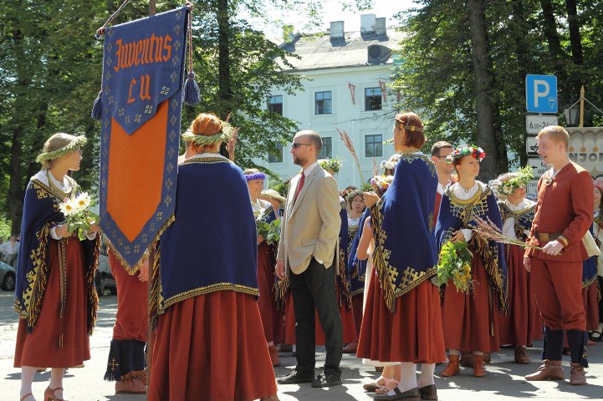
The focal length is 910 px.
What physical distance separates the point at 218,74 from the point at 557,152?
63.9ft

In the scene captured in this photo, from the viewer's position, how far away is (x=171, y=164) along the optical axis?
6.31 metres

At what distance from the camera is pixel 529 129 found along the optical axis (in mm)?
15071

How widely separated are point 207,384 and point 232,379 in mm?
174

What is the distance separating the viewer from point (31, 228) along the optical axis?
708 centimetres

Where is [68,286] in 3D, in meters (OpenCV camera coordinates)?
(-1.81, 0.67, 7.06)

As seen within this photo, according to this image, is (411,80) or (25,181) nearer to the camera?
(411,80)

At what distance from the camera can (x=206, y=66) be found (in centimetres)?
2605

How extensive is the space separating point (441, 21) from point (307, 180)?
17414 mm

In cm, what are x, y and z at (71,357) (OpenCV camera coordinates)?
(-175, 120, 693)

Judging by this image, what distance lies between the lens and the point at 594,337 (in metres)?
12.5

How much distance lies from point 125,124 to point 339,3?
22.3 m

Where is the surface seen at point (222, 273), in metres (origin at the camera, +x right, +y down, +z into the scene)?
(-0.55, 0.51, 6.33)

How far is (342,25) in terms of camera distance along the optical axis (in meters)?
66.0

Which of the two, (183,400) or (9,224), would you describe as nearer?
(183,400)

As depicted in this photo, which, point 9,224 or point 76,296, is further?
point 9,224

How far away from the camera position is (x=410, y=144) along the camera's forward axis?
24.1ft

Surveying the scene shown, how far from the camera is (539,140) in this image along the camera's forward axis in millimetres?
8107

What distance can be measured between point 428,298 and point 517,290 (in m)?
3.42

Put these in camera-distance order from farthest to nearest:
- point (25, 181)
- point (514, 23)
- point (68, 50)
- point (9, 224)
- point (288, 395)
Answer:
point (9, 224) → point (25, 181) → point (68, 50) → point (514, 23) → point (288, 395)

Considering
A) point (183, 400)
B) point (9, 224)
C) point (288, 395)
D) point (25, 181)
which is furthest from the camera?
point (9, 224)

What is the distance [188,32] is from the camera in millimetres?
6392

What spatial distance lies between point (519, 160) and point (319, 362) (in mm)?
18973
